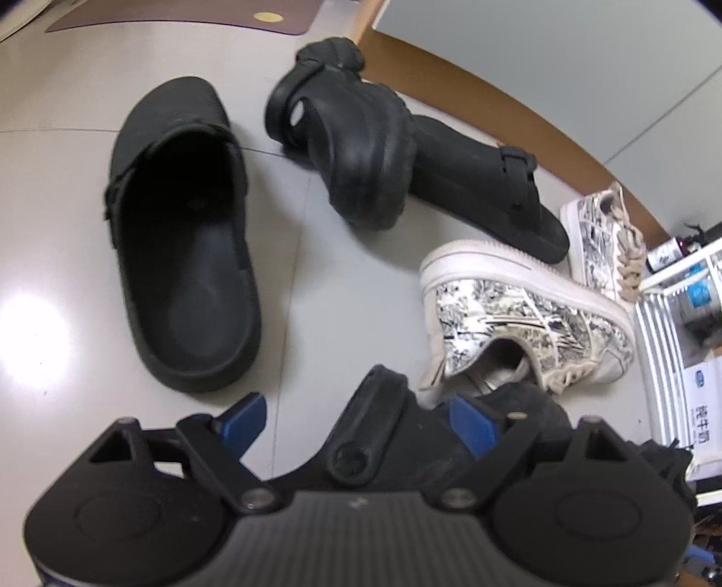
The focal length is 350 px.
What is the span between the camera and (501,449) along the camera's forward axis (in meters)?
0.073

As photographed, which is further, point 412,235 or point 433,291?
point 412,235

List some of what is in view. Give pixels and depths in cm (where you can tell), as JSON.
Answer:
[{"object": "chunky black clog", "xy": [361, 143], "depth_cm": 23.5}, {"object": "printed white sneaker", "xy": [523, 314], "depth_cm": 23.7}, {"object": "white rack", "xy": [661, 323]}, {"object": "floor", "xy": [47, 213]}, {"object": "flat black sandal", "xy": [490, 190], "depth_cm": 33.8}, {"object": "black slide", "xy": [186, 250], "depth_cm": 22.2}]

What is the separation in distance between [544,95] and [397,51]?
0.230 meters

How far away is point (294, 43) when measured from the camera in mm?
416

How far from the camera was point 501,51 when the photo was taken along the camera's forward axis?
352mm

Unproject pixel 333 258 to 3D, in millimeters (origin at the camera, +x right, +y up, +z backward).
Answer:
(-24, 31, -299)

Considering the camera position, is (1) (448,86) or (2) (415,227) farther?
(1) (448,86)

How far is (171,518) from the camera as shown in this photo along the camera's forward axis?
1.84 inches

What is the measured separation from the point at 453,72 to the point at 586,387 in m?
0.470

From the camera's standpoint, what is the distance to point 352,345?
10.74 inches

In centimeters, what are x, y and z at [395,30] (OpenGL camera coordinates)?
(4.5, 34.4, -34.7)

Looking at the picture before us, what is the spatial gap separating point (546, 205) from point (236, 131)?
0.465 m

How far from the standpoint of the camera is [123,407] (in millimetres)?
187

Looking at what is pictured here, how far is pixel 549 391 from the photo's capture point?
248 millimetres

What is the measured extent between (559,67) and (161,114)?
1.624ft

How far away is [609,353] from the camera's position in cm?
27.5

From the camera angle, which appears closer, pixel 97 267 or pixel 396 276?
pixel 97 267
